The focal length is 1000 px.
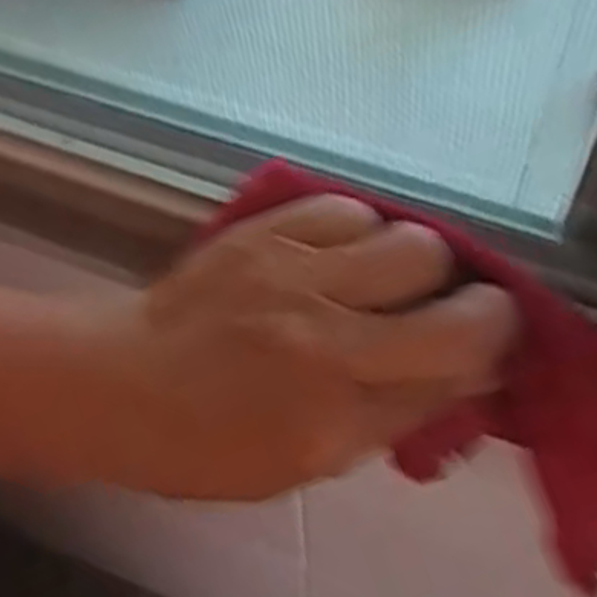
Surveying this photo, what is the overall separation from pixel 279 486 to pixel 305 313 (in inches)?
2.06

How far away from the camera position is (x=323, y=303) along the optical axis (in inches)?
10.33

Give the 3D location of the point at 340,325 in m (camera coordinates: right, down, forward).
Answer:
(0.011, 0.007, 0.260)

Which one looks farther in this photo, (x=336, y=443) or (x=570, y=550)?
(x=570, y=550)

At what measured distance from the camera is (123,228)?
0.346 m

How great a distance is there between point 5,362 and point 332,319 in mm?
94

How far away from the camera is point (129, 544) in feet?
3.409

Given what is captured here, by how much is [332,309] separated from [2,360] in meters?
0.095

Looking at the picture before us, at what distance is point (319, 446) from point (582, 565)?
0.125m

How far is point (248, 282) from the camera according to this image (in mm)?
272

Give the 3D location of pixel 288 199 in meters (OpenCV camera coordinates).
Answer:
(-0.003, -0.028, 0.287)

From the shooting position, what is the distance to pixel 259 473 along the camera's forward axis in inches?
10.94

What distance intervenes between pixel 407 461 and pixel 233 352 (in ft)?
0.504

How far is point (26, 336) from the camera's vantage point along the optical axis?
283mm

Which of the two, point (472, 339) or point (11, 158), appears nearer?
point (472, 339)

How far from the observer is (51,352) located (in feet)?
0.927

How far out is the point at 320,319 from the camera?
261 mm

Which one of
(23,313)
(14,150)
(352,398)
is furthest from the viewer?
(14,150)

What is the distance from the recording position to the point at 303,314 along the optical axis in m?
0.262

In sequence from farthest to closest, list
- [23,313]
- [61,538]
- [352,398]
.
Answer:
1. [61,538]
2. [23,313]
3. [352,398]

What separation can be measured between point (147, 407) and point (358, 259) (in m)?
0.071

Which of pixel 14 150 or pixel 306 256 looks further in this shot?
pixel 14 150

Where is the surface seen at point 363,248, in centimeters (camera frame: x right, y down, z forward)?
(1.7, -1.3, 27.0)
